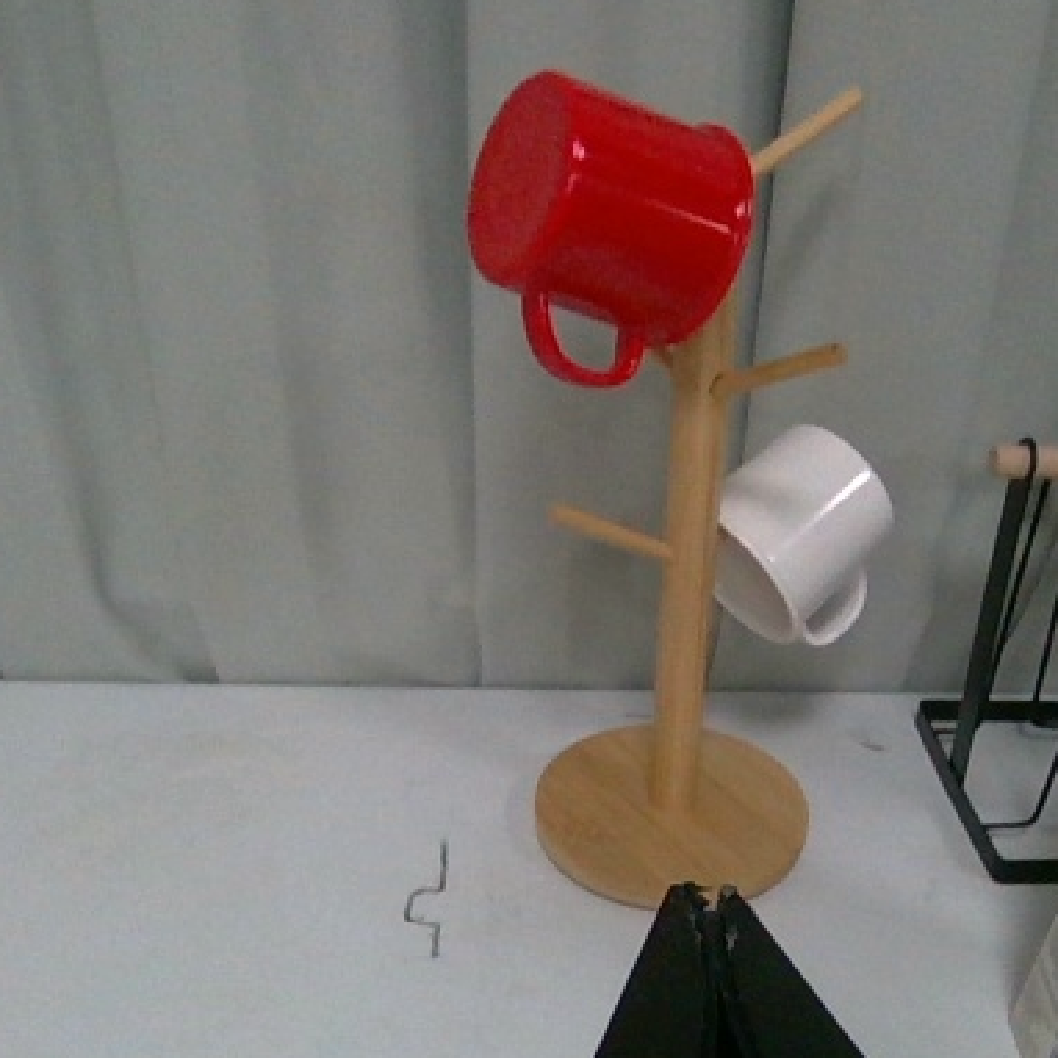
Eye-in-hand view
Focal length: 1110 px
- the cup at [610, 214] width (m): 0.090
